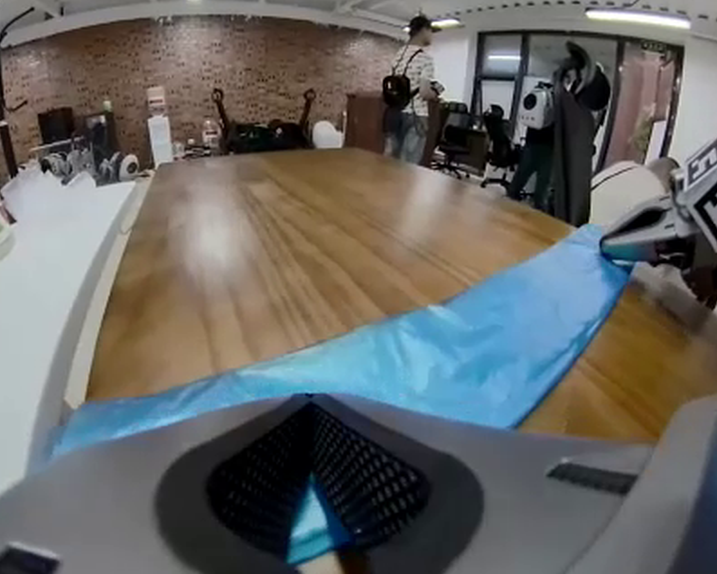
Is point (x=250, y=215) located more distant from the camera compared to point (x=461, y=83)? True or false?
False.
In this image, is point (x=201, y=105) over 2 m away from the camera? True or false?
True.
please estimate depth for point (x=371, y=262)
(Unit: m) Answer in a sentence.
Looking through the camera, point (x=371, y=262) is about 0.24 m away.
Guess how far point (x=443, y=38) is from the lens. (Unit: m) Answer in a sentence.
The camera sees point (x=443, y=38) at a depth of 3.78 m.
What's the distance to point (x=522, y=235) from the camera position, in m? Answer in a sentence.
Relative to the camera, point (x=522, y=235) sits at a depth of 0.33 m.
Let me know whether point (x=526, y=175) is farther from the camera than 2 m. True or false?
True.
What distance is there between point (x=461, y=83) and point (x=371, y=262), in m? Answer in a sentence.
Measured in 3D, the distance from point (x=461, y=83) to point (x=371, y=262) is 5.51 m.
